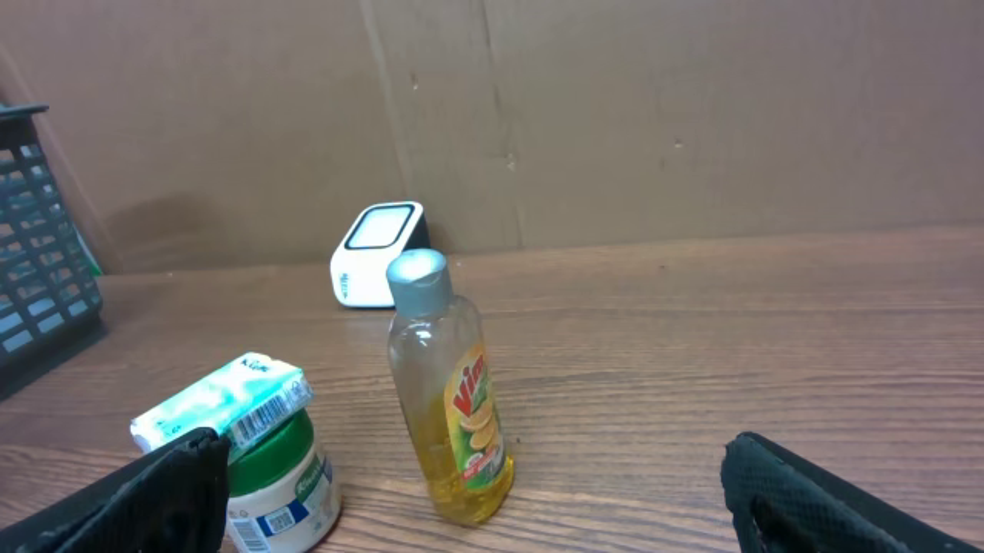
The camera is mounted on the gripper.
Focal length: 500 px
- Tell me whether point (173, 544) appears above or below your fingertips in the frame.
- Below.
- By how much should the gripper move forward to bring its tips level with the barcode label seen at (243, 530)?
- 11.9 cm.
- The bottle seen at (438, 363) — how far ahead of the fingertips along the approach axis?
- 14.0 cm.
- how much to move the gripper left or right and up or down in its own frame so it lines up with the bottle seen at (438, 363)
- 2.6 cm to the left, then 7.6 cm down.
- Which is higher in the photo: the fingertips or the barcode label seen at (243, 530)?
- The fingertips.
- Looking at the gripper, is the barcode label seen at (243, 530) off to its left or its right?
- Left.
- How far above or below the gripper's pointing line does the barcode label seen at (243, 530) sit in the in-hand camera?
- 17.5 cm down.
